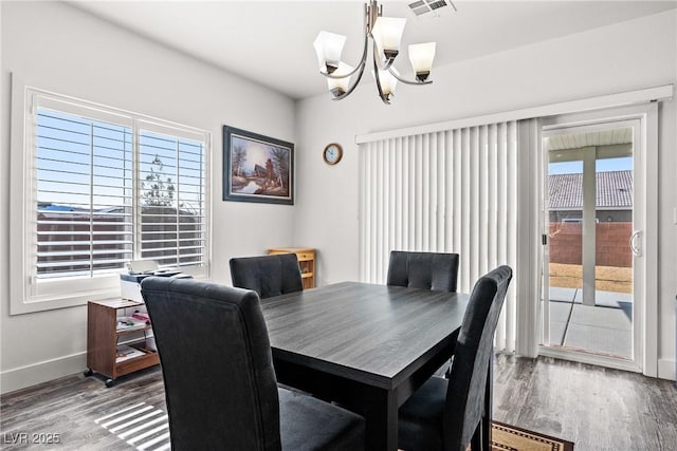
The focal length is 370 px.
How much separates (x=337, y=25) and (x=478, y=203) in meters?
1.95

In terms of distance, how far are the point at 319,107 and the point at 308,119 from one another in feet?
0.72

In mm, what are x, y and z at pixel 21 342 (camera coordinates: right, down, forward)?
(-2112, 783, 2475)

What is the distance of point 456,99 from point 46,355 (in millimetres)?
3939

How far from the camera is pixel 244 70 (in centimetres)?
380

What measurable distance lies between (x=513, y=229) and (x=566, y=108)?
1.05 metres

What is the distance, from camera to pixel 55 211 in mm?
2588

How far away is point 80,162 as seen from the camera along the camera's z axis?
271 cm

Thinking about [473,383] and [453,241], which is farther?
[453,241]

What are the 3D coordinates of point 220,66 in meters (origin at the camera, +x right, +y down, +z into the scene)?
(-1.17, -1.59, 3.69)

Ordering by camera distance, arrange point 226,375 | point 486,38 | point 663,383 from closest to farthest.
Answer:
point 226,375
point 663,383
point 486,38

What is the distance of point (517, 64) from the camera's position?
10.7 ft

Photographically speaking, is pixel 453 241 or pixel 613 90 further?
pixel 453 241

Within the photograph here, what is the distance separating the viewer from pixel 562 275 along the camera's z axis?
317cm

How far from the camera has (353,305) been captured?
1854mm

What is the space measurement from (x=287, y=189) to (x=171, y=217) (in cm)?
157

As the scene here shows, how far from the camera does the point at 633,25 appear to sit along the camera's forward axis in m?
2.79

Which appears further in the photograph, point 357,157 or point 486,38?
point 357,157

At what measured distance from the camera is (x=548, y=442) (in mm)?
1896

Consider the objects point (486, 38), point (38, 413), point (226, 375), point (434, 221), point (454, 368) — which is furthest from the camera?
point (434, 221)

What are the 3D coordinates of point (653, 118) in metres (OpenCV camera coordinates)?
(2.29, -0.78, 2.71)

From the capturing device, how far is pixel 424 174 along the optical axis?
147 inches

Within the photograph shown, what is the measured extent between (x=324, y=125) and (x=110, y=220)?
255 cm
